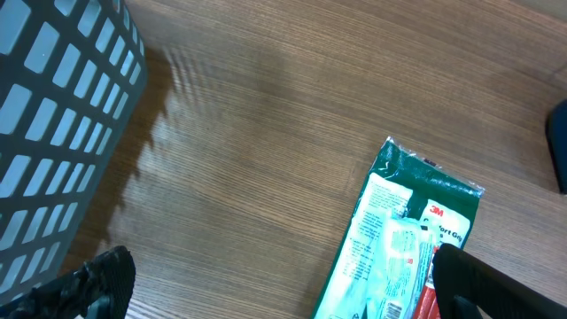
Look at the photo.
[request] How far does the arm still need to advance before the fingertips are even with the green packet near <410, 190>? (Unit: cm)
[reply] 20.5
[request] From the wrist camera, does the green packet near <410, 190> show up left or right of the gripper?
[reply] right
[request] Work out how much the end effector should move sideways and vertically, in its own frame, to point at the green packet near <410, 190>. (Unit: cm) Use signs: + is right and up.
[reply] 14.3, -10.2
